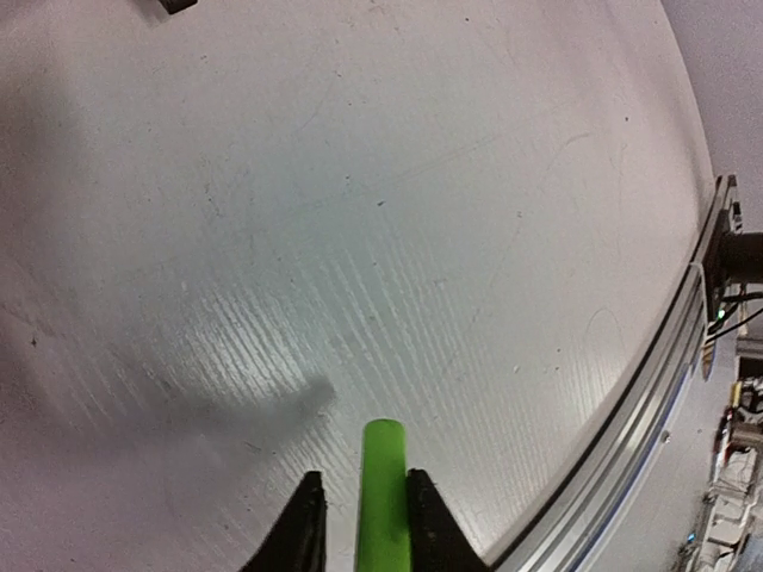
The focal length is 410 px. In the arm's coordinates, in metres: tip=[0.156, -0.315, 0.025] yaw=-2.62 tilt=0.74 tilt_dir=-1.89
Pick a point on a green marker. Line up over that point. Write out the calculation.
Green marker: at (383, 527)
Spot straight below the gripper: (322, 449)
Gap right in the image ≈ -0.008 m (measured parallel to the ground, though from here the point appears right of the landing spot)
Gap up in the image ≈ -0.002 m
Image right, in the arm's axes = (cos(yaw), sin(yaw)) = (cos(-2.62), sin(-2.62)) = (-0.867, -0.498)
Image up, in the arm's axes = (-sin(yaw), cos(yaw)) = (0.498, -0.867)
Move = gap right × image right + gap up × image up = -0.008 × (-0.867, -0.498) + (-0.002) × (0.498, -0.867) = (0.006, 0.006) m
New position = tip + move = (0.156, -0.315) + (0.006, 0.006) = (0.162, -0.309) m
Distance to move = √(0.006² + 0.006²) = 0.008 m
Lined up to begin with (within 0.02 m)? 0.008 < 0.02, so yes
